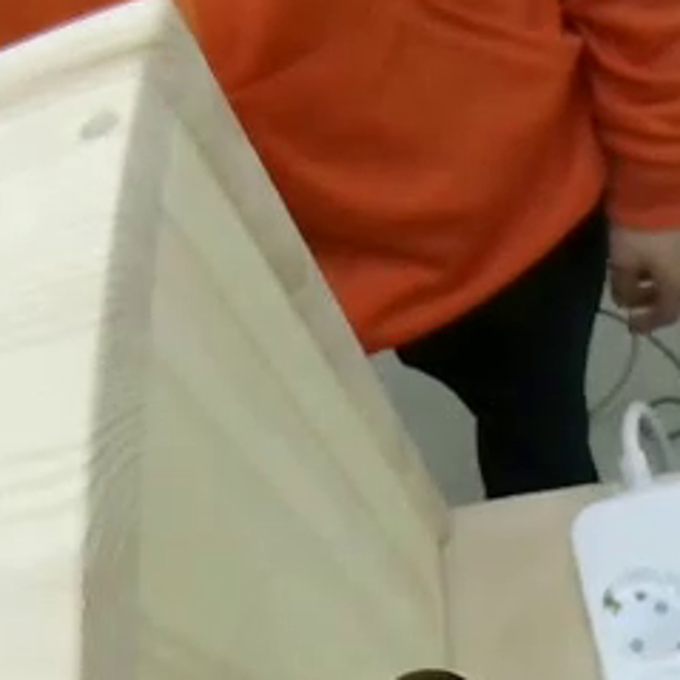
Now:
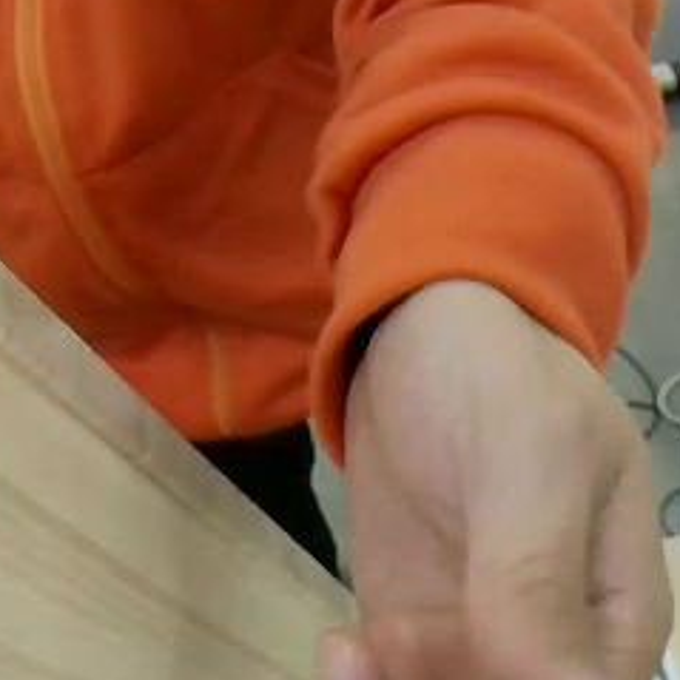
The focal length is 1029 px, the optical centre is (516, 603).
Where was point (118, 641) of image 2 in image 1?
[274, 443]
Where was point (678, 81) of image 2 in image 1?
out of view
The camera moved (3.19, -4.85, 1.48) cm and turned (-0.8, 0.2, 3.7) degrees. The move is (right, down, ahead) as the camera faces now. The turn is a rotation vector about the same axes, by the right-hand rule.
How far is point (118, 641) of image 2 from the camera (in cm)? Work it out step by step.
Same point in image 1: (274, 443)
Lens distortion: too large to triangulate
Estimated depth ≈ 23.5 cm
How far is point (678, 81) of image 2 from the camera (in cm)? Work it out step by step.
Same point in image 1: out of view, so can't triangulate
Estimated depth ≈ 167.0 cm
